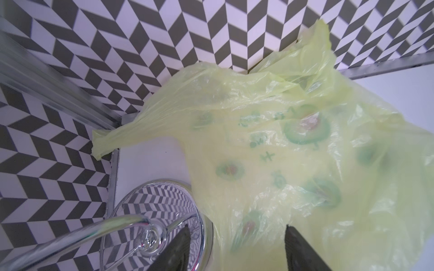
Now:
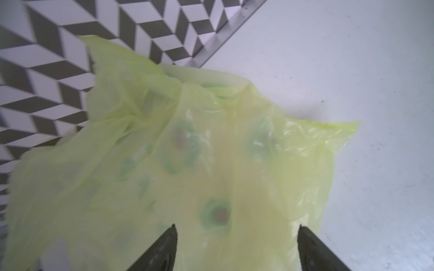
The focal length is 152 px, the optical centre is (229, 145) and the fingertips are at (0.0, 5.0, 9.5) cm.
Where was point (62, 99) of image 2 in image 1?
[250, 44]
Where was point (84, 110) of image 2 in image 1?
[251, 60]
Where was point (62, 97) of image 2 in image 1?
[251, 43]
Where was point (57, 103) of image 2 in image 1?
[246, 45]
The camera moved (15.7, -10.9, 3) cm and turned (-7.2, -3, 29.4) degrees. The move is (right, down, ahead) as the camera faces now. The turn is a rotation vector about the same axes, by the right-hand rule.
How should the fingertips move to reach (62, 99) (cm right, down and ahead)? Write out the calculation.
In image 1: (250, 44)
Lens distortion: small
Corrected for the turn = (250, 44) rotated by (7.2, 3, -29.4) degrees = (197, 16)
Disparity in x = 197 - 62 = 135 px
Pixels from centre = 197 - 229 = -32 px
Depth = (focal length * move right - pixels from centre * move ahead) / disparity = (152 * 15.7 - (-32) * 3) / 135 = (2386.4 - (-96)) / 135 = 2482.4 / 135 = 18.4 cm
Right of the camera ~ -20.4 cm
Down from the camera ~ -5.3 cm
From the fingertips = (right, down, depth) - fingertips = (-20.4, -5.3, 18.4) - (0.0, 5.0, 9.5) = (-20.4, -10.3, 8.9) cm
Between the fingers? no
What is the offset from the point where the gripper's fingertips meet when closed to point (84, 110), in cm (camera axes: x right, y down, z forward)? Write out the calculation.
In image 1: (251, 60)
Lens distortion: small
Corrected for the turn = (251, 60) rotated by (7.2, 3, -29.4) degrees = (207, 32)
Disparity in x = 207 - 84 = 123 px
Pixels from centre = 207 - 229 = -22 px
Depth = (focal length * move right - pixels from centre * move ahead) / disparity = (152 * 15.7 - (-22) * 3) / 123 = (2386.4 - (-66)) / 123 = 2452.4 / 123 = 19.9 cm
Right of the camera ~ -19.1 cm
Down from the camera ~ -4.4 cm
From the fingertips = (right, down, depth) - fingertips = (-19.1, -4.4, 19.9) - (0.0, 5.0, 9.5) = (-19.1, -9.4, 10.4) cm
Between the fingers? no
